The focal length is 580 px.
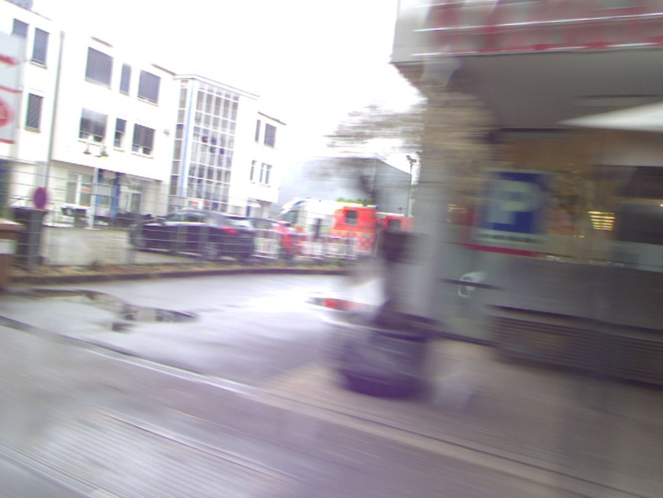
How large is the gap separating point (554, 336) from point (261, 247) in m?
10.8

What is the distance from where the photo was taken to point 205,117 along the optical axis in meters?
40.7

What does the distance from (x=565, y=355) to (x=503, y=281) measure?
125 cm

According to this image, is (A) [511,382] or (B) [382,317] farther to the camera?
(A) [511,382]

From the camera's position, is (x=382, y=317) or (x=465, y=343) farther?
(x=465, y=343)

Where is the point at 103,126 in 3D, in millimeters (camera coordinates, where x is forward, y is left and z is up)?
(31328, 12896, 6707)

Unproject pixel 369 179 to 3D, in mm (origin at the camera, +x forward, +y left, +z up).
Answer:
(5199, -318, 591)

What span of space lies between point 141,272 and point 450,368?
7628 millimetres

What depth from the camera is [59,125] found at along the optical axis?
28.5 meters

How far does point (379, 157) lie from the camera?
17.2 ft

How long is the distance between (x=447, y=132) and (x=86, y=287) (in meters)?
7.56

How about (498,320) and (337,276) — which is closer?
(498,320)

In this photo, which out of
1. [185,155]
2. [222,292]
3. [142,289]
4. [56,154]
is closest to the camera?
[142,289]

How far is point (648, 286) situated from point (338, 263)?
1555 centimetres

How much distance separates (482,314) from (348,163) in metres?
4.68

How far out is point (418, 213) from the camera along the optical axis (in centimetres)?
585

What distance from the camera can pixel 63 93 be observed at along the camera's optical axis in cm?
2846

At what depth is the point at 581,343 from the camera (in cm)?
718

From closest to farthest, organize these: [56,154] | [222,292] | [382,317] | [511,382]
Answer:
[382,317]
[511,382]
[222,292]
[56,154]

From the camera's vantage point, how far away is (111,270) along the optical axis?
11438 mm

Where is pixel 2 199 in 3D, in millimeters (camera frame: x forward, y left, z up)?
(9065, 5493, 809)

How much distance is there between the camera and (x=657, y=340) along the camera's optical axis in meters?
6.79

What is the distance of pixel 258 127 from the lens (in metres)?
46.8
